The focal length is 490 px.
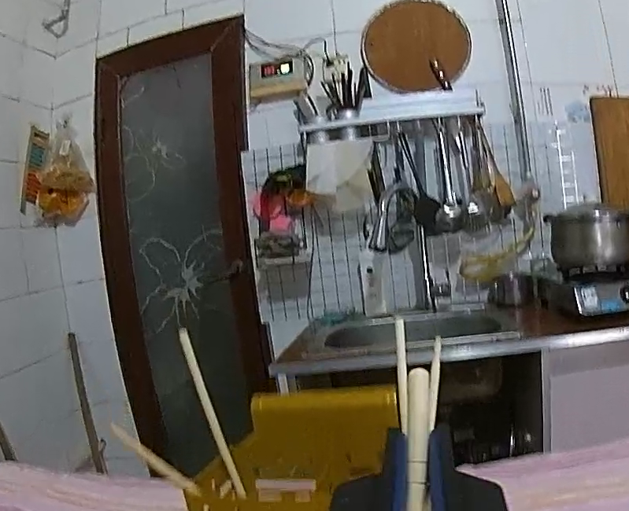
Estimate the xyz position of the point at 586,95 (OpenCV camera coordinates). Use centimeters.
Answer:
(91.1, -59.3, 144.2)

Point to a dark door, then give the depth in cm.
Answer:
[176,237], 175.4 cm

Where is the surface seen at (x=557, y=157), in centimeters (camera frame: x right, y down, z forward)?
(79.6, -35.0, 146.1)

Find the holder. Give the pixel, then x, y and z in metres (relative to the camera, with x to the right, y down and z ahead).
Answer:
(287, 465), at (-0.024, 0.149, 0.325)

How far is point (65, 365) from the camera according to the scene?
1771 mm

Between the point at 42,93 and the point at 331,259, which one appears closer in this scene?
the point at 331,259

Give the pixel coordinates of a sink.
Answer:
[413,335]

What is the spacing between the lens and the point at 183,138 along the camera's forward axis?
1.73 meters

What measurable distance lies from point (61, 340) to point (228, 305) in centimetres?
75.9

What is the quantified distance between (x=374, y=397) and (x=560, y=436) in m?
0.92

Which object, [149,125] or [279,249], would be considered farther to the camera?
[149,125]

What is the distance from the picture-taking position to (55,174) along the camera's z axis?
1.65m

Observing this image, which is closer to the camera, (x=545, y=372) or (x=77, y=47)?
(x=545, y=372)

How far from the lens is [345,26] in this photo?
1.58m

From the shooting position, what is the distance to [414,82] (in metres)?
1.54

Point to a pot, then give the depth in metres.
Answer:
(594, 237), 1.091 metres

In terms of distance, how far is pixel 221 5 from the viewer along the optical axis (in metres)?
1.67

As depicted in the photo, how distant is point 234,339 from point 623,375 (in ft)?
4.19

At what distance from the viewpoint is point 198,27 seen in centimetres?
168.9

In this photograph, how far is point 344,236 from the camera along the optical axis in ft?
5.25

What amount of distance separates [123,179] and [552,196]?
1563 millimetres
